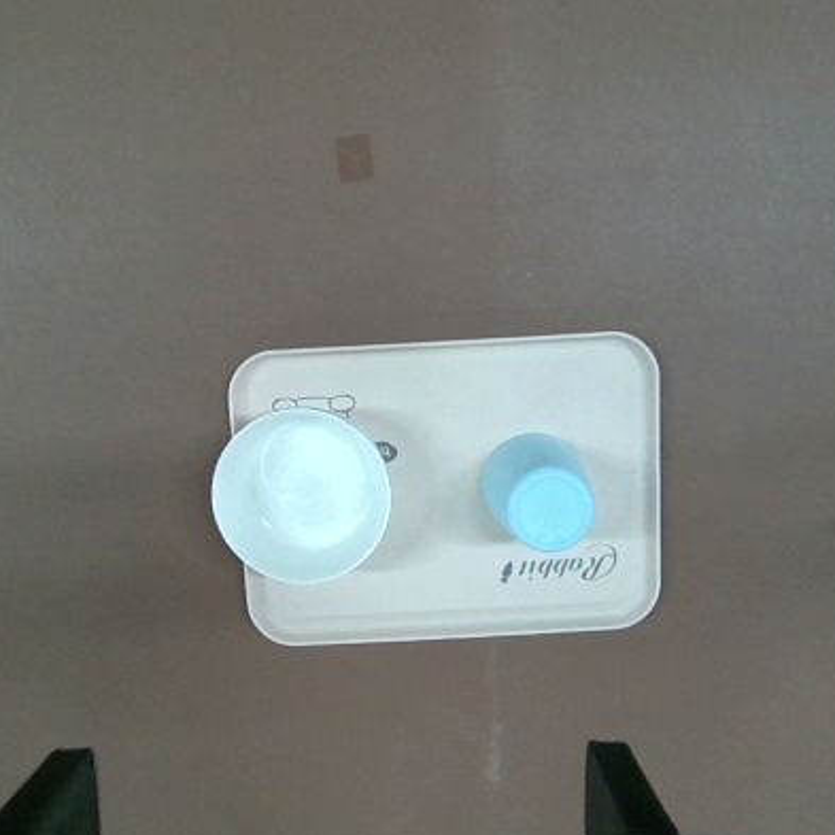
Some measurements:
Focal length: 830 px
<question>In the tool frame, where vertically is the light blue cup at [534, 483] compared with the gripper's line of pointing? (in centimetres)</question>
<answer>Up by 1.0 centimetres.</answer>
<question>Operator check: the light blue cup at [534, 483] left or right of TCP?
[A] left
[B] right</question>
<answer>B</answer>
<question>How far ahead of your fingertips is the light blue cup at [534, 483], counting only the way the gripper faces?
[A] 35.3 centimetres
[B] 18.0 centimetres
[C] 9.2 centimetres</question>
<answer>A</answer>
